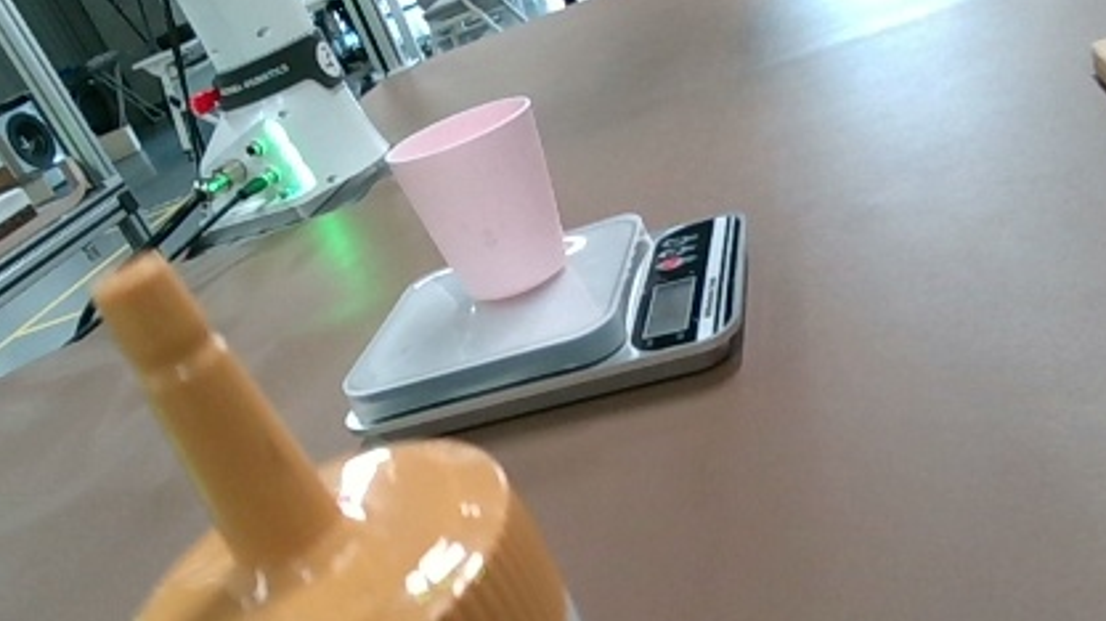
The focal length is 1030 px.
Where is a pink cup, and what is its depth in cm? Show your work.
Pixel: (473, 171)
Edges: (426, 224), (549, 183)
Apparent span = sqrt((549 - 426)**2 + (224 - 183)**2) = 130 px
Physical span ~ 6.3 cm
Depth = focal length * physical span / apparent span = 1030 * 6.3 / 130 = 49.9 cm
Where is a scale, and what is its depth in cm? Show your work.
Pixel: (645, 309)
Edges: (351, 370), (745, 272)
Apparent span = sqrt((745 - 351)**2 + (370 - 272)**2) = 406 px
Physical span ~ 20.2 cm
Depth = focal length * physical span / apparent span = 1030 * 20.2 / 406 = 51.2 cm
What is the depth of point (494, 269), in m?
0.51
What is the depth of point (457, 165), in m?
0.47
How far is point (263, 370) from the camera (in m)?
0.68
